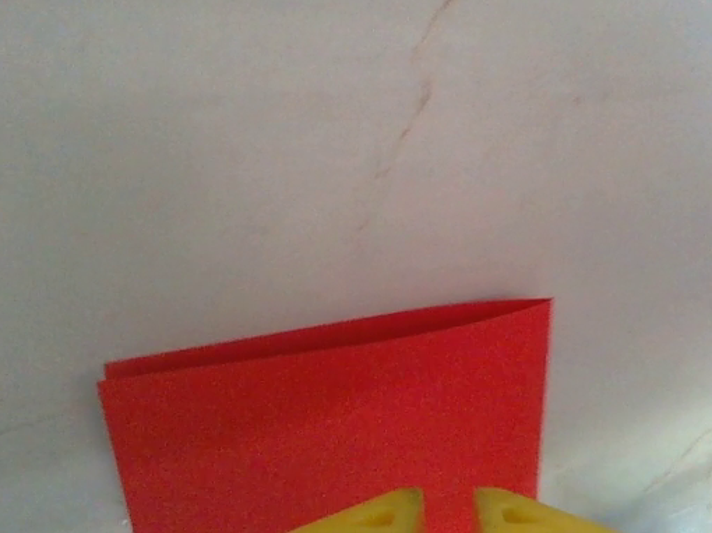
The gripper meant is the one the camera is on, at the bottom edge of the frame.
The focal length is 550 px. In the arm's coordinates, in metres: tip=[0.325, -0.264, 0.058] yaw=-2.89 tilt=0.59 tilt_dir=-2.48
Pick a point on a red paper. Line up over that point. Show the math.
Red paper: at (247, 438)
Going straight down, the gripper lands at: (358, 431)
Offset right in the image ≈ -0.025 m
Offset up in the image ≈ 0.004 m
Image right, in the arm's axes = (cos(yaw), sin(yaw)) = (cos(-2.89), sin(-2.89)) = (-0.969, -0.249)
Image up, in the arm's axes = (-sin(yaw), cos(yaw)) = (0.249, -0.969)
Move = offset right × image right + offset up × image up = -0.025 × (-0.969, -0.249) + 0.004 × (0.249, -0.969) = (0.025, 0.002) m
New position = tip + move = (0.325, -0.264) + (0.025, 0.002) = (0.350, -0.262) m
Distance to move = √(0.025² + 0.002²) = 0.025 m
Lined up before moving (within 0.02 m)? 0.025 ≥ 0.02, so no
